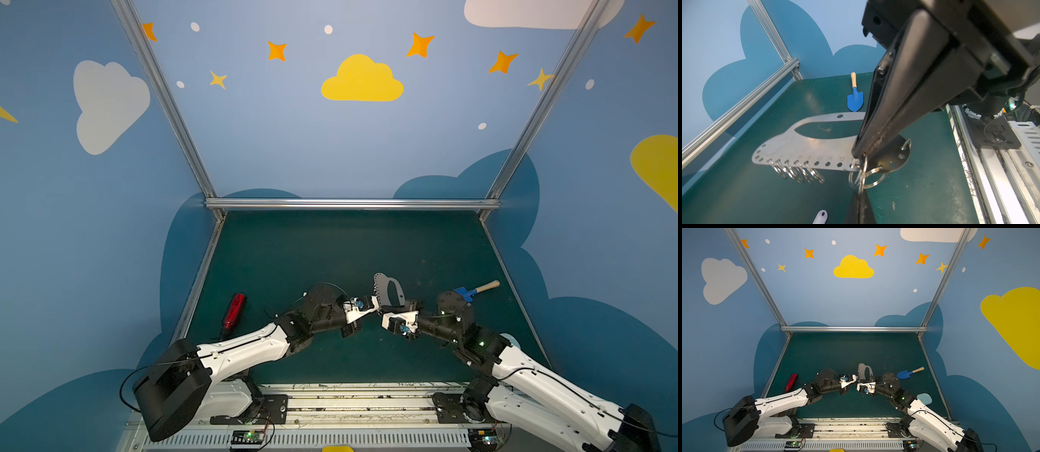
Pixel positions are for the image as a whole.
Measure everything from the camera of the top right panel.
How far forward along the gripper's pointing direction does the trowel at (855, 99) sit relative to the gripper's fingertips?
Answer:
0.377 metres
